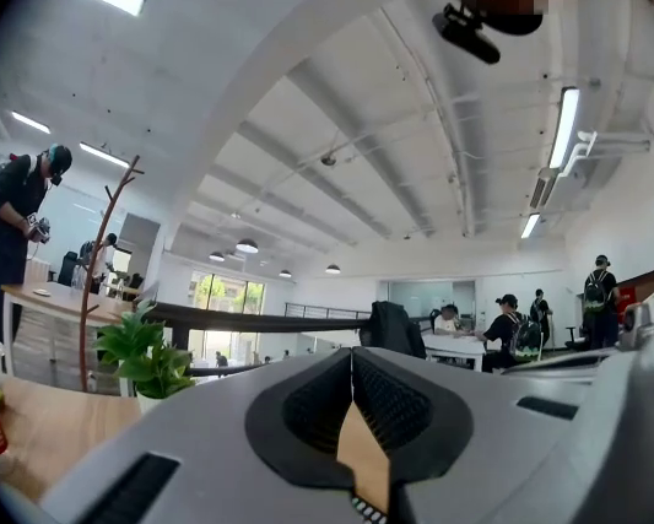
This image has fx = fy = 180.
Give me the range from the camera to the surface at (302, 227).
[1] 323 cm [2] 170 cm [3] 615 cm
[3]
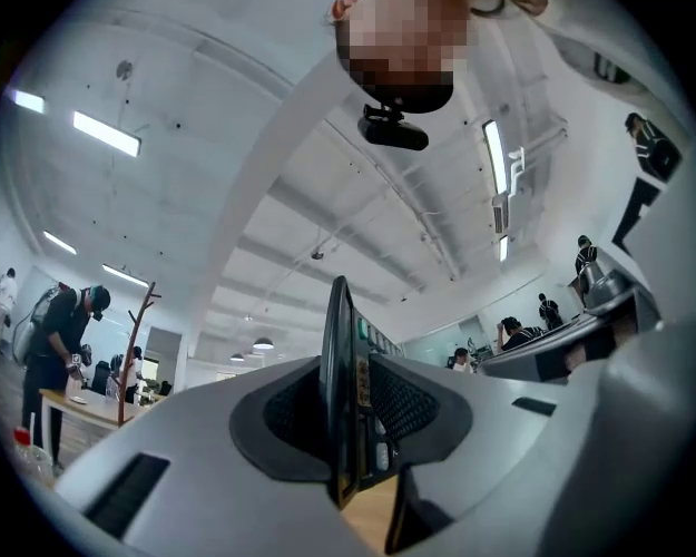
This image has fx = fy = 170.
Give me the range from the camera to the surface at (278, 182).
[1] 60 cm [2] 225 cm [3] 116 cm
[2]
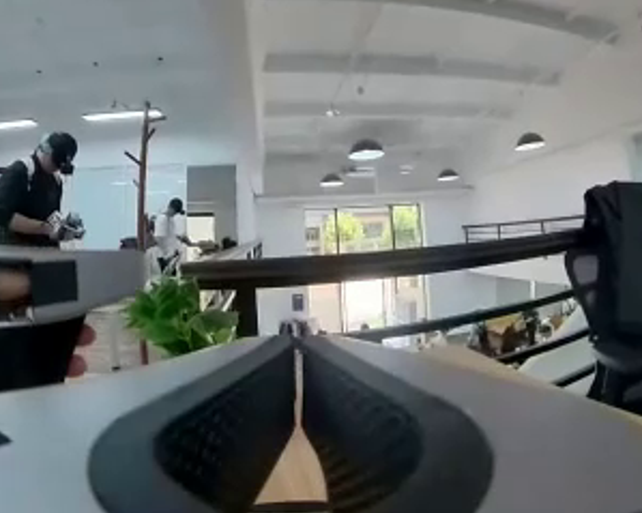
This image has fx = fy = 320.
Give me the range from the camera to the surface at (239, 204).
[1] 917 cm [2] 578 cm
[2]
